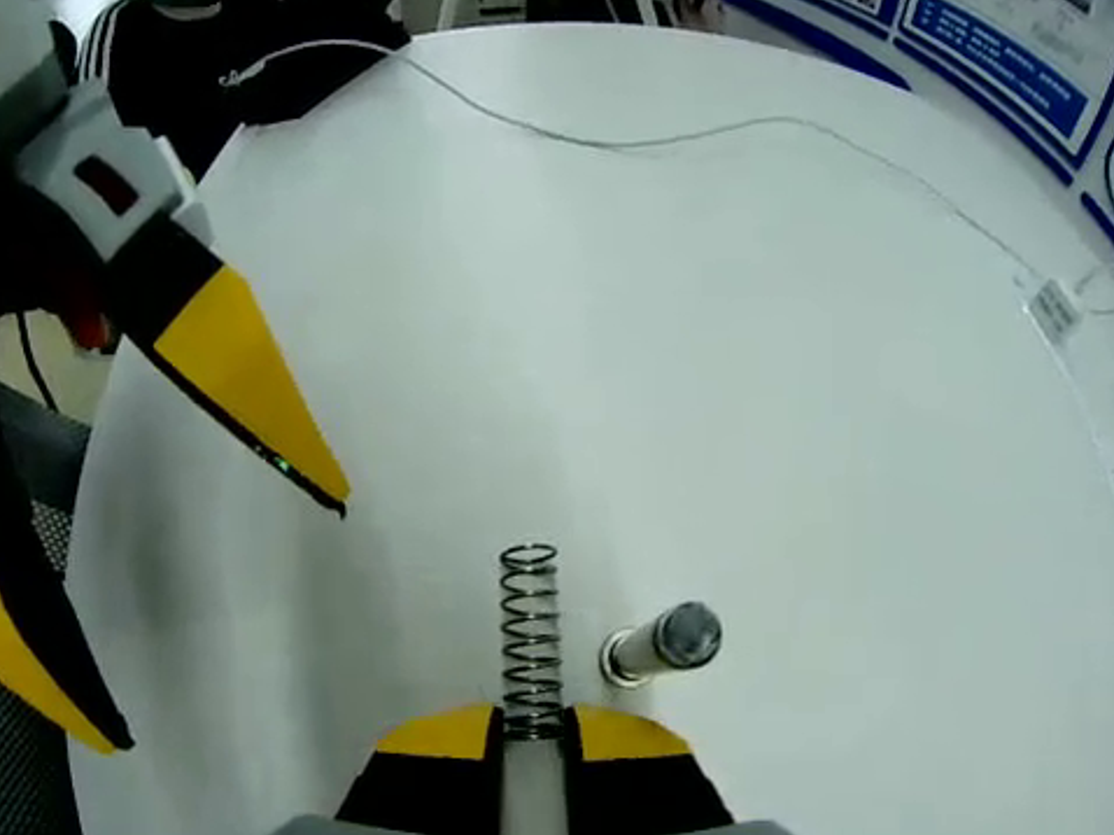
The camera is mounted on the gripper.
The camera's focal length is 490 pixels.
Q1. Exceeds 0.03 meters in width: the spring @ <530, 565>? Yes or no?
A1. no

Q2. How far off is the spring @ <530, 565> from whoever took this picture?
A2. The picture puts the spring @ <530, 565> at a depth of 0.136 meters.

